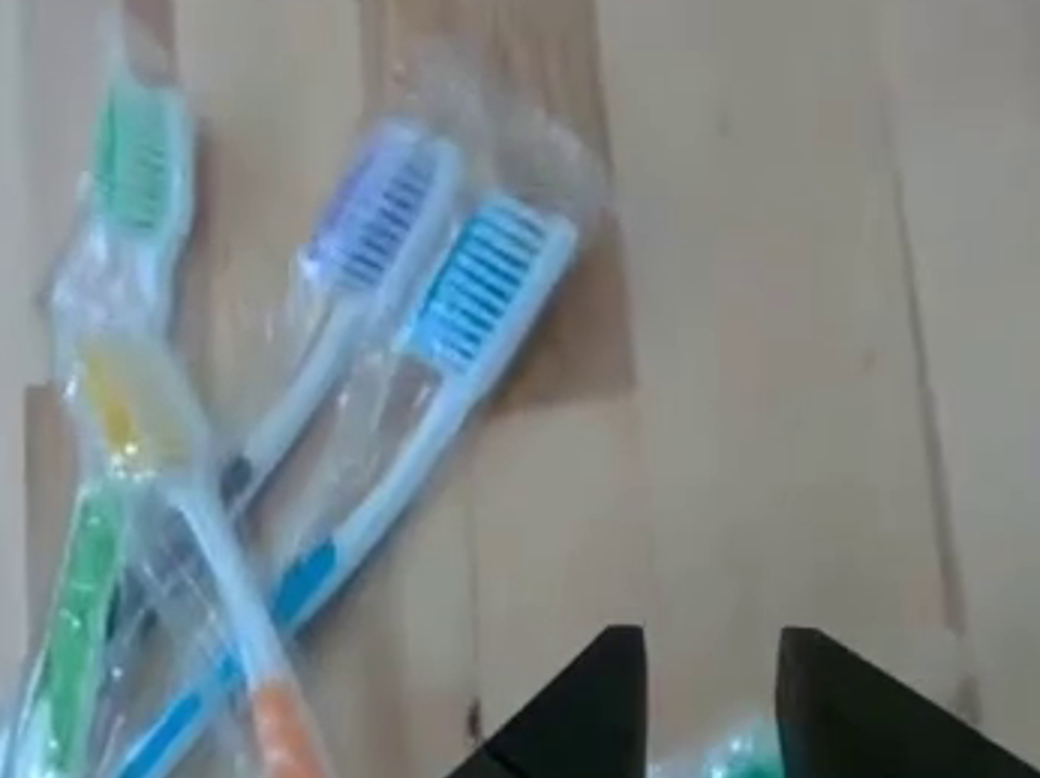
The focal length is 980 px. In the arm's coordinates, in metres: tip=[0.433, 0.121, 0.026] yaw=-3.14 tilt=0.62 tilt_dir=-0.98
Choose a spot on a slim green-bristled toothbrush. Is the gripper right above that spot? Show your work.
Slim green-bristled toothbrush: pixel (142, 148)
Where the gripper would land: (782, 659)
Error right in the image ≈ -0.119 m
Error up in the image ≈ 0.095 m
Image right, in the arm's axes = (cos(yaw), sin(yaw)) = (cos(-3.14), sin(-3.14)) = (-1.000, -0.002)
Image up, in the arm's axes = (-sin(yaw), cos(yaw)) = (0.002, -1.000)
Move = error right · image right + error up · image up = -0.119 · (-1.000, -0.002) + 0.095 · (0.002, -1.000) = (0.119, -0.095) m
Goal = tip + move = (0.433, 0.121) + (0.119, -0.095) = (0.552, 0.026) m
Length of the move = √(0.119² + (-0.095)²) = 0.152 m
Lined up (within 0.02 m)? 0.152 ≥ 0.02, so no
